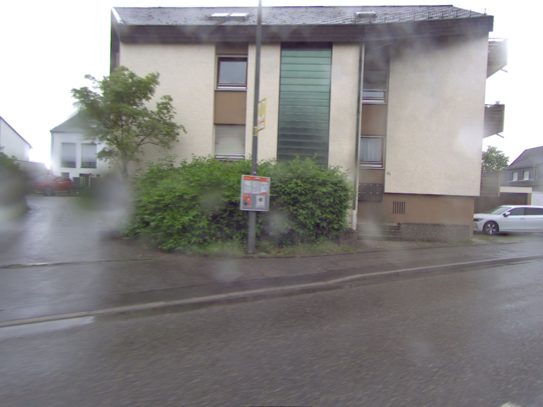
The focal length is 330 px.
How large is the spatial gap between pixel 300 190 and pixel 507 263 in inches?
240

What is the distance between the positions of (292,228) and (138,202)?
14.2 ft

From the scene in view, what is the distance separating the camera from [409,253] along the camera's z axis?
372 inches

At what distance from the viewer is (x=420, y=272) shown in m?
7.73

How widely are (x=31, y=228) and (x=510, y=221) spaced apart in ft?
64.9

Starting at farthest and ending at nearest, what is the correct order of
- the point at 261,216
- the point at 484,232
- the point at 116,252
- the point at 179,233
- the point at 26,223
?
the point at 484,232 > the point at 26,223 > the point at 261,216 > the point at 179,233 > the point at 116,252

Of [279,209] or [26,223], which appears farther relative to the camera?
[26,223]

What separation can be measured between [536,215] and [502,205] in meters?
1.47

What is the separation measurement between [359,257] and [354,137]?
5671 mm

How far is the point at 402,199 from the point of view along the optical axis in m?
14.3

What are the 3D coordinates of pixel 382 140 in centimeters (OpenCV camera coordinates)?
(481, -260, 1431)

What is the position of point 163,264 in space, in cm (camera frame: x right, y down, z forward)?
(-271, 149, 846)

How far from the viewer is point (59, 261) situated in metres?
7.14

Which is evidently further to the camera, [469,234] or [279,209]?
[469,234]

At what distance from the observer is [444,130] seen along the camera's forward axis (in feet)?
45.9

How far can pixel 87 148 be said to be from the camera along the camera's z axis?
3352 cm

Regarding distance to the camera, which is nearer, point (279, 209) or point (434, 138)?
point (279, 209)

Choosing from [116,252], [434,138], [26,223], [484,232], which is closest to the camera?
[116,252]

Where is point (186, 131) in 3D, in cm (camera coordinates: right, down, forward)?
(-337, -277, 1340)

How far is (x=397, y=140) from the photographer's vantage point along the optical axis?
46.4 ft

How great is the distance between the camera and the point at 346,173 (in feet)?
36.5

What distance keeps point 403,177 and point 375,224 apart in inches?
111

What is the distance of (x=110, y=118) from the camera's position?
39.8 feet
